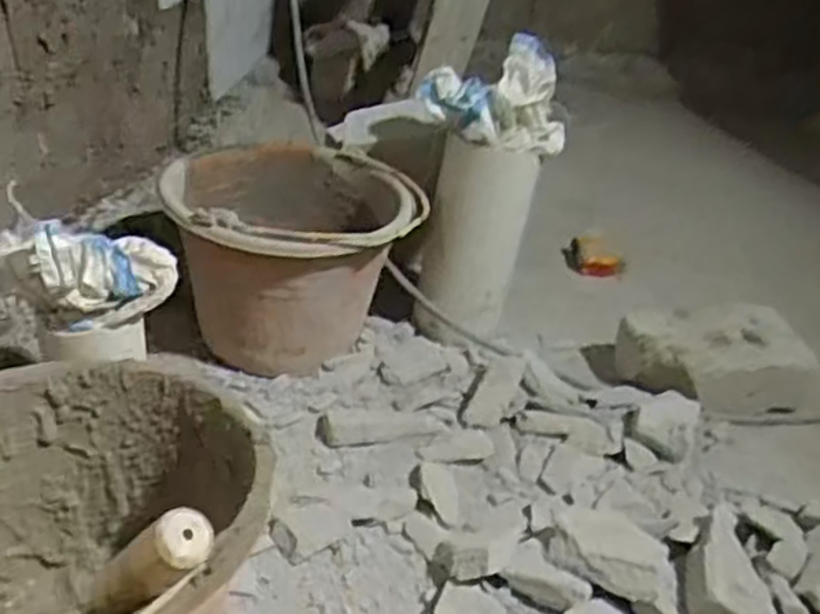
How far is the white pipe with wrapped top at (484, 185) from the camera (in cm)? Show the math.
Endpoints: (523, 33), (480, 334)
Physical size ≈ 36.6 cm
Apparent size = sqrt((523 - 480)^2 + (334 - 33)^2) = 304 px
Focal length ≈ 880 px
Distance = focal length * physical size / apparent size = 880 * 36.6 / 304 = 105.9 cm
